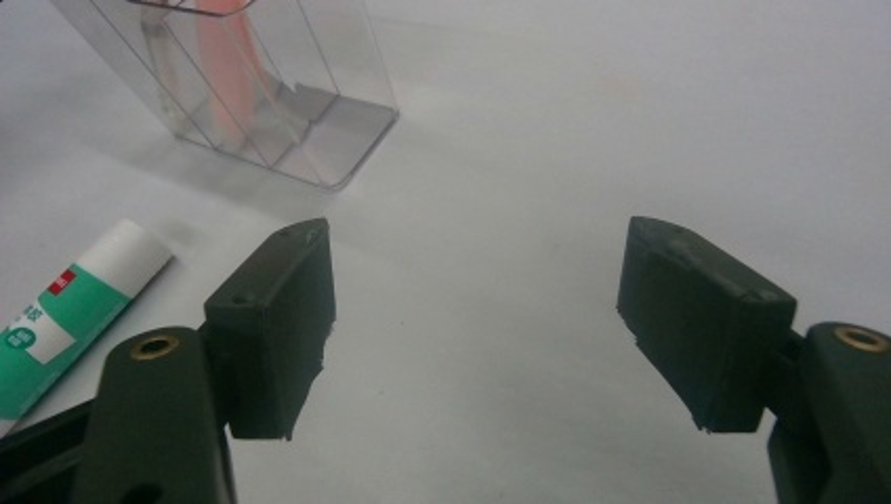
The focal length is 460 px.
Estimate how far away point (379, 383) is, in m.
0.157
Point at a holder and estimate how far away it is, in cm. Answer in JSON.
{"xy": [261, 95], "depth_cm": 16.8}
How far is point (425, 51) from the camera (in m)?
0.260
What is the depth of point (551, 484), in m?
0.131
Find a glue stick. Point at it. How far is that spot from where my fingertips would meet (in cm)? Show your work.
Where the fingertips would meet: pixel (481, 278), depth ≈ 11.2 cm
Glue stick: pixel (74, 316), depth ≈ 17.5 cm
Forward = object depth - fingertip depth = 17.5 - 11.2 = 6.3 cm
Right of the fingertips ≈ -15.2 cm
Down from the fingertips ≈ 1.8 cm
Straight-line distance = √(forward² + right² + down²) = √(6.3² + (-15.2)² + 1.8²) = 16.6 cm
